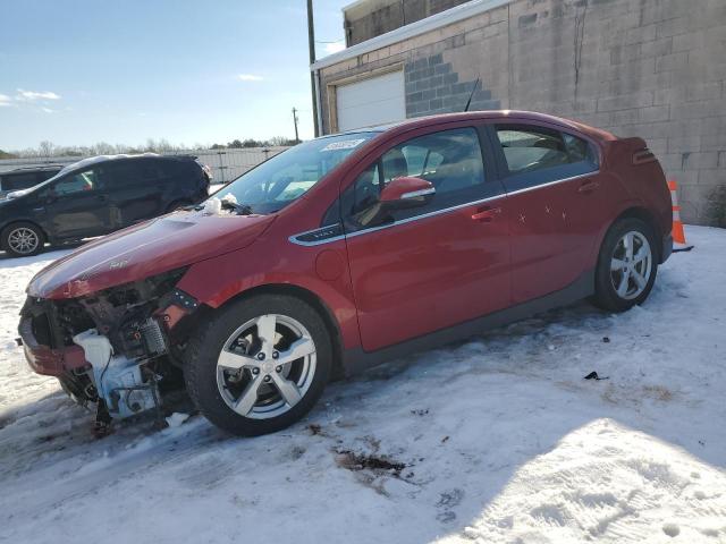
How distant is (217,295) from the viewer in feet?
8.71

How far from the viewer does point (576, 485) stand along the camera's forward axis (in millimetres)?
2164

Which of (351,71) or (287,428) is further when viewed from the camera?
(351,71)

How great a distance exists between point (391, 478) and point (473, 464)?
0.37m

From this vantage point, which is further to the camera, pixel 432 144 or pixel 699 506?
pixel 432 144

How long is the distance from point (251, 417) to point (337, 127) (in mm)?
12986

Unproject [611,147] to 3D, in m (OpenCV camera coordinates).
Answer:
(1.89, -0.94, 4.12)

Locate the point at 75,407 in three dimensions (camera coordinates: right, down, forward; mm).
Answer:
(-1851, 873, 3494)

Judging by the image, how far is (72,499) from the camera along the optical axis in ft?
8.01

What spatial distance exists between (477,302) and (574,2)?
23.6 ft

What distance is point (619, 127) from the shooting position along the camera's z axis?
27.2 feet

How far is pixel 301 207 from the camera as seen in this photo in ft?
9.73

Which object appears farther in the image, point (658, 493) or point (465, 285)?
point (465, 285)

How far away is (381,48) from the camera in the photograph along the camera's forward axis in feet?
41.7

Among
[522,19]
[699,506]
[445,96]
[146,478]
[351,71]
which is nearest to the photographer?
[699,506]

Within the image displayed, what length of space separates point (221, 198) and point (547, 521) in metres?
2.76

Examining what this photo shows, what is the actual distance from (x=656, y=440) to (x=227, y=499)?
1939 millimetres

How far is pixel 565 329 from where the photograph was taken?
4043mm

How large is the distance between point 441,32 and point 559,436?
406 inches

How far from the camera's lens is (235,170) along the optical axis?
3152 centimetres

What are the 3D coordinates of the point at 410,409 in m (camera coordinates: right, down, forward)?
(0.26, 0.76, 2.98)

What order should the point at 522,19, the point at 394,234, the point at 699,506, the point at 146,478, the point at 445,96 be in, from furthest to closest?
the point at 445,96 > the point at 522,19 > the point at 394,234 > the point at 146,478 > the point at 699,506

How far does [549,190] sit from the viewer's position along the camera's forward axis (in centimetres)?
372
